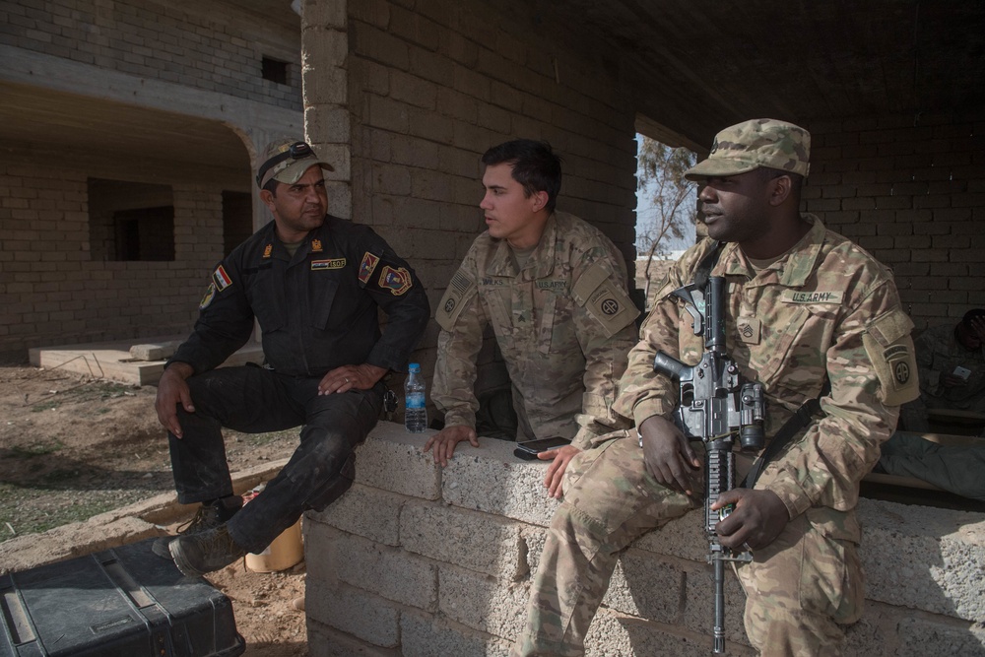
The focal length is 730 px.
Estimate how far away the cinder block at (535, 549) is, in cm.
255.7
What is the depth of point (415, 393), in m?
3.164
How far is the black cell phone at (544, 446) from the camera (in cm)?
268.9
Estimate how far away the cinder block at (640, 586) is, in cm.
234.0
